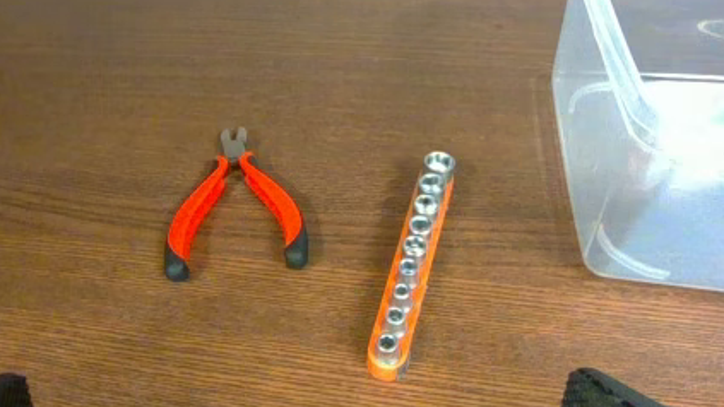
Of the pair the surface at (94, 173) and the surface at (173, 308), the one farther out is the surface at (94, 173).
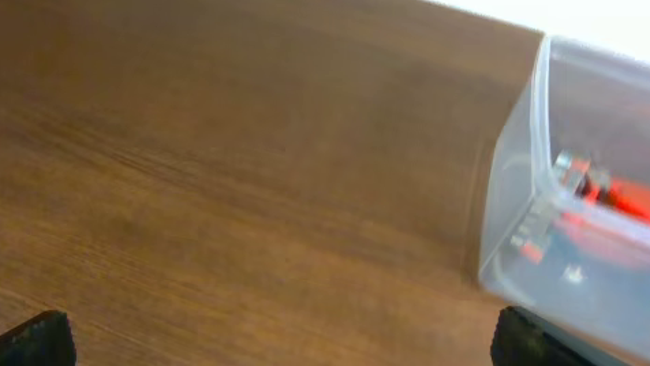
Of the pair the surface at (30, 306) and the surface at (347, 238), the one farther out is the surface at (347, 238).
